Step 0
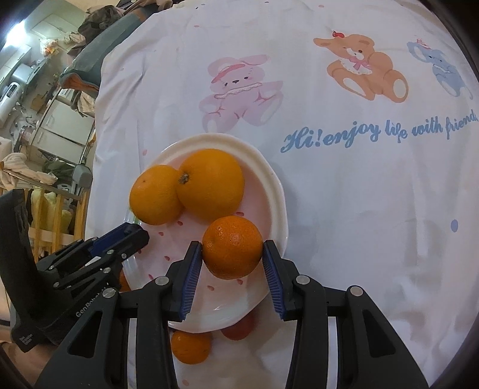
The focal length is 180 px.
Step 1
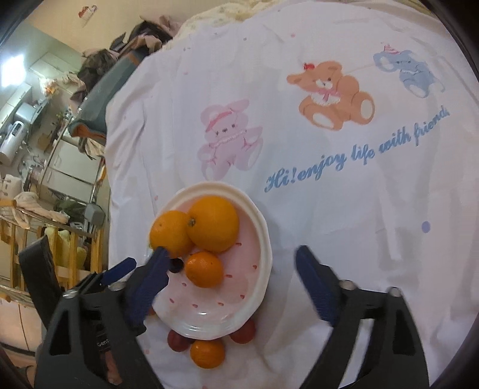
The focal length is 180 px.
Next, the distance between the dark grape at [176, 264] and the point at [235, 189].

about 12.8 cm

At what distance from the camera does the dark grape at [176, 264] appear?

about 23.0 cm

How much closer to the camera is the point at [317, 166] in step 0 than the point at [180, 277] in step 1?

9.9 cm

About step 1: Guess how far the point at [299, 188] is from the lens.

about 18.1 cm

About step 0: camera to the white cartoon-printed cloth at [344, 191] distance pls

about 12.3 cm

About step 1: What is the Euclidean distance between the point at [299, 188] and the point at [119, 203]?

about 33.0 cm

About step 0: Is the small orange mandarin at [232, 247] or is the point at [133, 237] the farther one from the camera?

the point at [133, 237]

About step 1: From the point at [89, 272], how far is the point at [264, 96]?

about 175.9 cm

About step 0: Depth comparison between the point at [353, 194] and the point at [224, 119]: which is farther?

the point at [224, 119]

